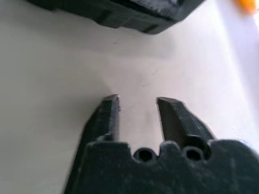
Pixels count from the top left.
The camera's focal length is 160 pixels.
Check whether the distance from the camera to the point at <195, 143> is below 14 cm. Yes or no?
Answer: yes
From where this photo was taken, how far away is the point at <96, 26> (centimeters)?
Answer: About 10.8 cm.
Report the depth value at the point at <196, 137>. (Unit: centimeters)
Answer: Roughly 6.6 cm.
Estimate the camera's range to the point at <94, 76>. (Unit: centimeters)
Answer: 10.3 cm, roughly.
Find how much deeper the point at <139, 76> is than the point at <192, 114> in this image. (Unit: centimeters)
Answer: 4.9 cm behind.
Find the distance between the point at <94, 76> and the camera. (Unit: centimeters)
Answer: Approximately 10.3 cm.
